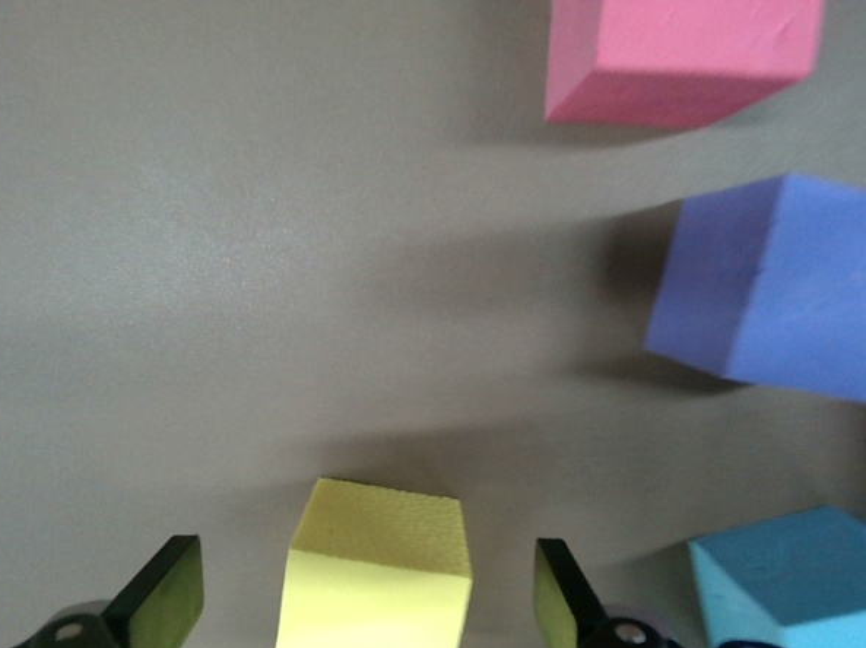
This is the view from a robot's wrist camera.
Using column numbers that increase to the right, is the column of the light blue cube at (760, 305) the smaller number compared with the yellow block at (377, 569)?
no
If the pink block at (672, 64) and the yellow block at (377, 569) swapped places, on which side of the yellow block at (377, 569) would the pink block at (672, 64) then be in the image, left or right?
left
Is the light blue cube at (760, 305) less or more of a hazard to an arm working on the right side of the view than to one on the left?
more
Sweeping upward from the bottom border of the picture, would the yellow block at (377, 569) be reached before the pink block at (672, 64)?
yes
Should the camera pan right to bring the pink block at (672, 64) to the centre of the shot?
yes
